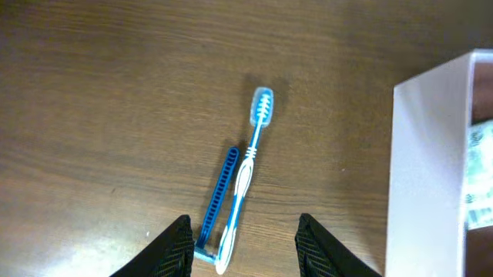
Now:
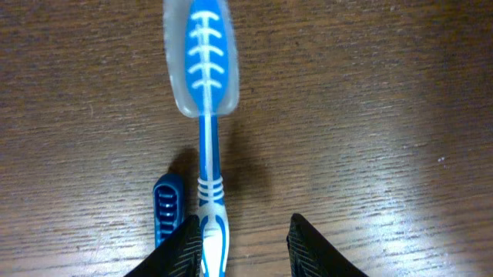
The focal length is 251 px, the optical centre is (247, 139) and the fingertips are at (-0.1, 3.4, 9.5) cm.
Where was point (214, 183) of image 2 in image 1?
[254, 150]
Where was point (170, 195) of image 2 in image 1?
[234, 153]
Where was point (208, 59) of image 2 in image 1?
[264, 108]
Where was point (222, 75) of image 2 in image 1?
[267, 113]
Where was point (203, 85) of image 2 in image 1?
[260, 115]
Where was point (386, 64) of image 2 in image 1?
[324, 126]
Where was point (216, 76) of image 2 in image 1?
[265, 113]
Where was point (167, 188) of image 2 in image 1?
[234, 150]
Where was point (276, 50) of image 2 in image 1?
[285, 113]
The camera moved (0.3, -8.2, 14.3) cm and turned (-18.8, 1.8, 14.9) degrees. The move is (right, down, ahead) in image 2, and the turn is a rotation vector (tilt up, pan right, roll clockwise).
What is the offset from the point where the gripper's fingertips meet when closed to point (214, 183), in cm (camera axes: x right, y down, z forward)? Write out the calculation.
In image 1: (254, 150)
Lens distortion: small
Corrected for the turn = (254, 150) rotated by (18.8, -1.8, -14.9) degrees = (238, 65)
Disparity in y = 65 - 183 = -118 px
Pixels from centre = 65 - 139 = -74 px
Depth = (focal length · move down - pixels from centre · move ahead) / disparity = (251 · (-8.2) - (-74) · 14.3) / (-118) = (-2058.2 - (-1058.2)) / (-118) = -1000 / (-118) = 8.5 cm
Right of the camera = (x - centre x) · depth / focal length = (214 - 247) · 8.5 / 251 = -1.1 cm
Down from the camera = (y - centre y) · depth / focal length = (183 - 139) · 8.5 / 251 = 1.5 cm
Offset = (right, down, depth) - fingertips = (-1.1, 1.5, 8.5) - (-0.1, 3.4, 9.5) = (-1.0, -1.9, -1.0) cm
Between the fingers? no
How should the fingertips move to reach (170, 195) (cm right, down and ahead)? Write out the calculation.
In image 1: (234, 153)
Lens distortion: small
Corrected for the turn = (234, 153) rotated by (18.8, -1.8, -14.9) degrees = (219, 74)
Disparity in y = 74 - 195 = -121 px
Pixels from centre = 74 - 139 = -65 px
Depth = (focal length · move down - pixels from centre · move ahead) / disparity = (251 · (-8.2) - (-65) · 14.3) / (-121) = (-2058.2 - (-929.5)) / (-121) = -1128.7 / (-121) = 9.3 cm
Right of the camera = (x - centre x) · depth / focal length = (170 - 247) · 9.3 / 251 = -2.9 cm
Down from the camera = (y - centre y) · depth / focal length = (195 - 139) · 9.3 / 251 = 2.1 cm
Offset = (right, down, depth) - fingertips = (-2.9, 2.1, 9.3) - (-0.1, 3.4, 9.5) = (-2.8, -1.3, -0.2) cm
Between the fingers? maybe
